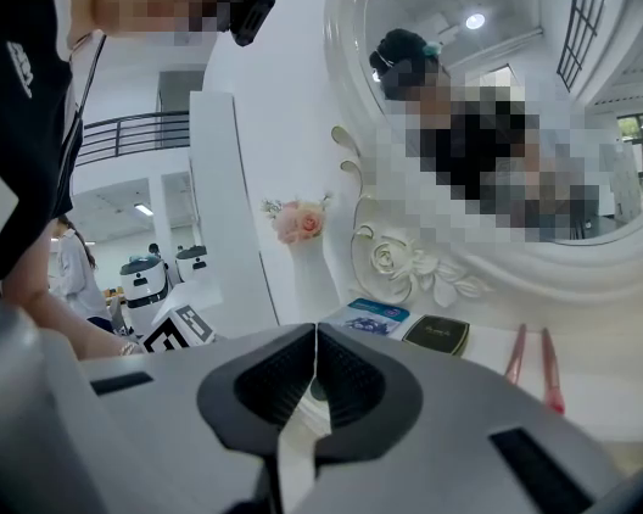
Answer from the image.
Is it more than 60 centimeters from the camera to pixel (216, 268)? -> Yep.
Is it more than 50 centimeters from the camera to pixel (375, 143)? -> Nope.
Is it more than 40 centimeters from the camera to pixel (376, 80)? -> Nope.
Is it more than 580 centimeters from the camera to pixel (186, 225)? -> Nope.
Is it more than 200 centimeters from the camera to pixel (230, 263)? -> Nope.
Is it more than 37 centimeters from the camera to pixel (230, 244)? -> Yep.
